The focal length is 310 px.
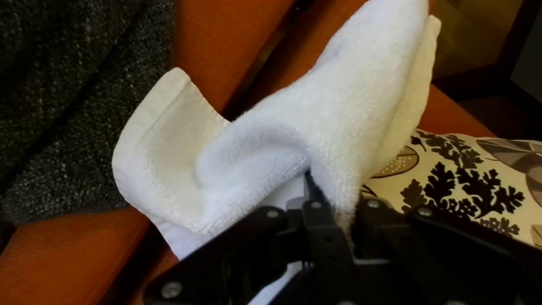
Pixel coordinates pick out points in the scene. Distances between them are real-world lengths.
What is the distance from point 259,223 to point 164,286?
0.131 ft

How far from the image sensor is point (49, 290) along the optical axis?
0.242 m

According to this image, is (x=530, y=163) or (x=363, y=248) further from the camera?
(x=530, y=163)

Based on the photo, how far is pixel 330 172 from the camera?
0.136m

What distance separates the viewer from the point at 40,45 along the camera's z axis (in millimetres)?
163

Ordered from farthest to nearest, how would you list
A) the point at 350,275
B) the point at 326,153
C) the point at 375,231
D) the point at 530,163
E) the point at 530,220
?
1. the point at 530,163
2. the point at 530,220
3. the point at 326,153
4. the point at 375,231
5. the point at 350,275

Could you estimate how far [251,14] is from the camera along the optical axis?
24.1cm

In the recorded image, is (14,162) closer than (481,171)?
Yes

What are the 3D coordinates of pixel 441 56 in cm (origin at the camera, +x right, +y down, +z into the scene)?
(63.4, -36.5, 117.0)

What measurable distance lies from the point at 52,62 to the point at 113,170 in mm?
66

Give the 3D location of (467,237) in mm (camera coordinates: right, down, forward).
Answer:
(65, 28, 105)

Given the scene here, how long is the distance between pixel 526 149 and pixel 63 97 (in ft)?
1.827

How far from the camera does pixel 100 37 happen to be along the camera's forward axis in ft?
0.587

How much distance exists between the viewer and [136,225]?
0.821 ft

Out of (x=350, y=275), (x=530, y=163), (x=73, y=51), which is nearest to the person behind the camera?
(x=350, y=275)

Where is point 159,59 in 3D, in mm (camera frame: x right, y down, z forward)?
(-76, -63, 208)

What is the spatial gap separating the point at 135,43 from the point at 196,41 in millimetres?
47

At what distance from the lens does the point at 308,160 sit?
145 millimetres

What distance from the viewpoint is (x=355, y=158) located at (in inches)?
5.33

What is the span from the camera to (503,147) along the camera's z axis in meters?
0.446

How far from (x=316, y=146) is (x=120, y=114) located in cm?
13.1

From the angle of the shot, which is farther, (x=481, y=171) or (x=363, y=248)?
(x=481, y=171)

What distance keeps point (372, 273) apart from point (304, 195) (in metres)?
0.063
